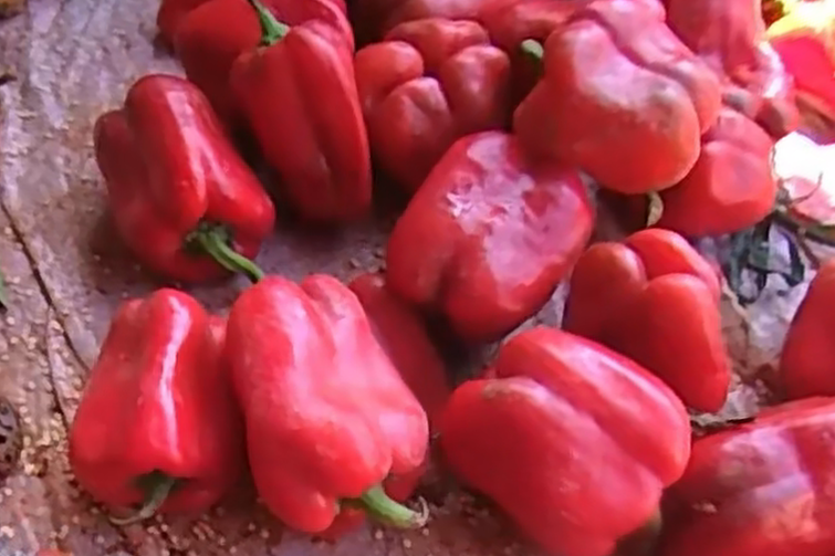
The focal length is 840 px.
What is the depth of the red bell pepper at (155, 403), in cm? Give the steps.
Endpoints: (154, 291), (152, 515)
Physical size ≈ 11.7 cm
Size in the image = √((154 - 152)² + (515 - 291)²) = 224 px
Depth = focal length × physical size / size in the image = 840 × 11.7 / 224 = 43.9 cm
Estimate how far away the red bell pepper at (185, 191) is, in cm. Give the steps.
Endpoints: (130, 87), (253, 281)
Physical size ≈ 13.6 cm
Size in the image = √((253 - 130)² + (281 - 87)²) = 230 px
Depth = focal length × physical size / size in the image = 840 × 13.6 / 230 = 49.7 cm
